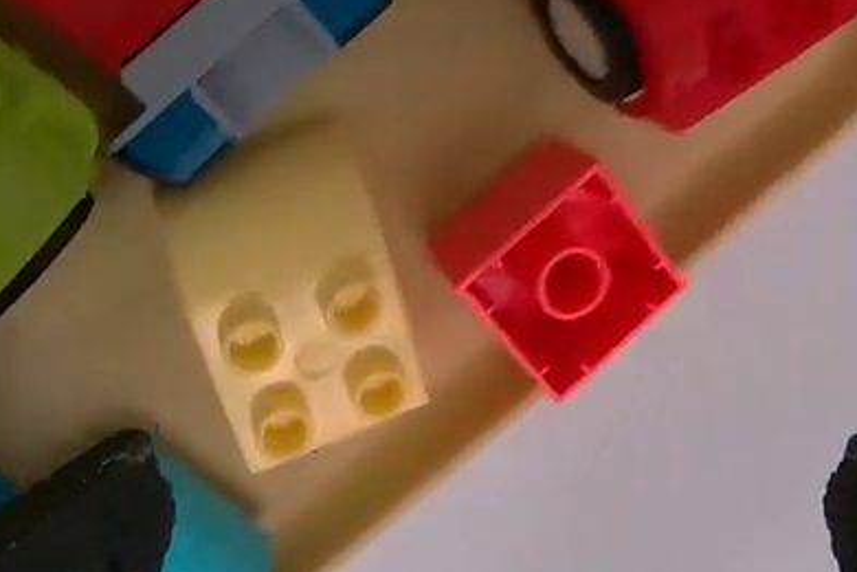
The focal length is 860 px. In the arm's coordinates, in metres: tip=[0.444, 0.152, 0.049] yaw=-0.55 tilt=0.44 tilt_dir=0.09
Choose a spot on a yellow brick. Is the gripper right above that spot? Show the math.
Yellow brick: pixel (297, 293)
Going straight down, the gripper lands at: (388, 327)
Gap right in the picture ≈ -0.014 m
Gap up in the picture ≈ 0.006 m
Picture right, in the arm's axes = (cos(yaw), sin(yaw)) = (cos(-0.55), sin(-0.55)) = (0.853, -0.523)
Picture up, in the arm's axes = (-sin(yaw), cos(yaw)) = (0.523, 0.853)
Move = gap right × picture right + gap up × picture up = -0.014 × (0.853, -0.523) + 0.006 × (0.523, 0.853) = (-0.009, 0.012) m
Goal = tip + move = (0.444, 0.152) + (-0.009, 0.012) = (0.435, 0.164) m
Length of the move = √((-0.009)² + 0.012²) = 0.015 m
Lined up (within 0.02 m)? 0.015 < 0.02, so yes
